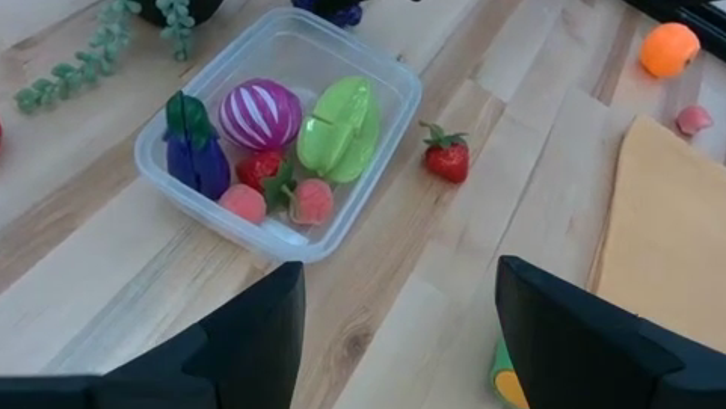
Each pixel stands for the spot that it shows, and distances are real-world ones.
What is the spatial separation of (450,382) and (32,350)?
225 millimetres

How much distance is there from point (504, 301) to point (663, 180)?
0.401 meters

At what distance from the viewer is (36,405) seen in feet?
0.116

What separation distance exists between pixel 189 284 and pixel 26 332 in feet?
0.265

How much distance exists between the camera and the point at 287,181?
11.91 inches

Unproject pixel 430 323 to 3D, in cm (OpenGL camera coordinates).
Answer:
(4.2, -7.5, -30.9)

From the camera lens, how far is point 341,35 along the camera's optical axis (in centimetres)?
33.9

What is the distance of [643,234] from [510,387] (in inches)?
7.68

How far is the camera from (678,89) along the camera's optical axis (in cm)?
53.6

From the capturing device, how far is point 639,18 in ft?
1.954

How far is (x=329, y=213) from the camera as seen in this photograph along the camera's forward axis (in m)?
0.307

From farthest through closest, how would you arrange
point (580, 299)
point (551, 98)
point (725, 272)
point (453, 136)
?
point (551, 98) > point (725, 272) > point (453, 136) > point (580, 299)

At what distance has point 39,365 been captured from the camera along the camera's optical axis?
0.772ft

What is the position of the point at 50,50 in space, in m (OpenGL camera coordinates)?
(-0.215, 0.106, -0.328)

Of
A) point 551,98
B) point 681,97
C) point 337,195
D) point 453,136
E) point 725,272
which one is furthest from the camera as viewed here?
point 681,97

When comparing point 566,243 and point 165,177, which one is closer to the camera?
point 165,177

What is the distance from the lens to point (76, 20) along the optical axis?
347mm

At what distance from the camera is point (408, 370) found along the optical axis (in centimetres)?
28.9

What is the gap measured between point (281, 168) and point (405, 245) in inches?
3.90

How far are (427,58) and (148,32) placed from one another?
234mm

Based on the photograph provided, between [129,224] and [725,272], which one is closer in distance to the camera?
[129,224]

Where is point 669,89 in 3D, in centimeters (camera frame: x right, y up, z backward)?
(33.3, 12.5, -53.1)

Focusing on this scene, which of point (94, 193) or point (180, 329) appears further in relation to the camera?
point (94, 193)
